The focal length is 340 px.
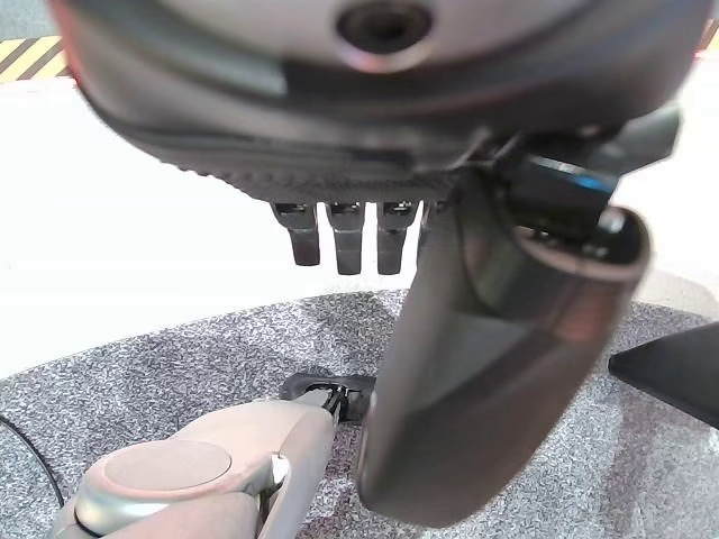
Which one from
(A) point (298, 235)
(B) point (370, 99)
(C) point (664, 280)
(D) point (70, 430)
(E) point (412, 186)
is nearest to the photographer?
(B) point (370, 99)

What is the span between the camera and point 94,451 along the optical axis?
1.428ft

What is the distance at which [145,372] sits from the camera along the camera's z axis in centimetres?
45.8

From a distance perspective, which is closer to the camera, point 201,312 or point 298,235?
point 298,235

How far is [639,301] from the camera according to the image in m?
0.554

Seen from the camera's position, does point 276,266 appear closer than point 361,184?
No

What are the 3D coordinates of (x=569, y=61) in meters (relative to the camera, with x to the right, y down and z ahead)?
(0.026, -0.030, 0.046)

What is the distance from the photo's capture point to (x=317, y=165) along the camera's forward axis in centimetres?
6.1

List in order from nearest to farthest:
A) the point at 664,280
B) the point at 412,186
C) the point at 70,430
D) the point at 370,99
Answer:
the point at 370,99
the point at 412,186
the point at 70,430
the point at 664,280

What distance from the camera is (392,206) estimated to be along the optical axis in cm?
13.0

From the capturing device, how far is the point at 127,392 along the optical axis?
45.1 cm

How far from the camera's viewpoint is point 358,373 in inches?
19.34

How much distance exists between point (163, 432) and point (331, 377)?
226 mm

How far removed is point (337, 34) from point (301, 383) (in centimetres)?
45.6

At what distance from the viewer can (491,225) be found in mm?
54

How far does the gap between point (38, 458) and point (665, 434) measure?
88.1 centimetres

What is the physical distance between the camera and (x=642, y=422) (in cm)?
52.9

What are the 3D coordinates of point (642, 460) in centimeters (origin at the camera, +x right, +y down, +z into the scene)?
(40.5, 26.5, 52.2)

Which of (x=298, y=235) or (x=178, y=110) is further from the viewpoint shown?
(x=298, y=235)

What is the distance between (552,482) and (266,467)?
467 mm

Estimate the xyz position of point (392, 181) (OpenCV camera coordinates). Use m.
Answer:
(0.004, -0.022, 0.072)

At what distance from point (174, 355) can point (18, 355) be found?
193 millimetres

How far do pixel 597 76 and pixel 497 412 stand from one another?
0.055m
